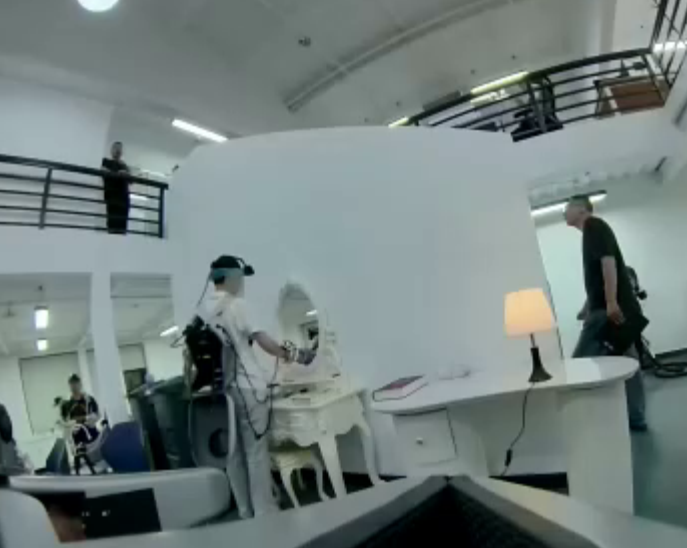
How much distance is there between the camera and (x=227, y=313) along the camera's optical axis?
5.881ft

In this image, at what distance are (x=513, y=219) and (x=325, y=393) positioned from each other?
1502 mm

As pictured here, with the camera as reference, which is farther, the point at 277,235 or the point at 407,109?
the point at 407,109

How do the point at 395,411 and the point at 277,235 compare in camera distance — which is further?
the point at 277,235

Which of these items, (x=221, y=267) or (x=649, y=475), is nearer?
(x=649, y=475)

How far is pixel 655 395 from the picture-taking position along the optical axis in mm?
1678

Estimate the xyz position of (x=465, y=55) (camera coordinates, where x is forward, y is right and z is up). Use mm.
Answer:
(5126, 2023, 4402)

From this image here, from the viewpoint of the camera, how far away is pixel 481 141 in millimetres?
1620

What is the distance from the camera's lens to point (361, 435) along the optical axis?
186.4 centimetres

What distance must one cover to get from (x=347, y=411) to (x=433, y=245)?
1160 mm

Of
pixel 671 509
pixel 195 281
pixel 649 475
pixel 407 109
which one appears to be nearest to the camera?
pixel 671 509

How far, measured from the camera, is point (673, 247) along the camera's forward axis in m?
2.465

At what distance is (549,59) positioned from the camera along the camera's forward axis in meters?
4.560

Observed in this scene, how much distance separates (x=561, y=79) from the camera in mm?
2815

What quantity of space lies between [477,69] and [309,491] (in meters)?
7.439

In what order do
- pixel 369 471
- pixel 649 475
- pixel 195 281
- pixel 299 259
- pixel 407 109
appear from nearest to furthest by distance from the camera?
pixel 649 475 → pixel 369 471 → pixel 299 259 → pixel 195 281 → pixel 407 109

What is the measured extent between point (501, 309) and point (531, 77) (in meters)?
3.255

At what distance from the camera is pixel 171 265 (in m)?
3.871

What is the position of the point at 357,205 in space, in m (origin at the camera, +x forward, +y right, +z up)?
(2.112, 0.085, 0.470)

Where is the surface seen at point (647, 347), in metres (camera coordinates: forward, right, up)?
(2.447, 3.750, -0.783)

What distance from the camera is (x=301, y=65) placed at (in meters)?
5.801

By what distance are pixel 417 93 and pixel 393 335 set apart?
20.530ft

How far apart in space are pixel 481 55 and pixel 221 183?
534.9 centimetres
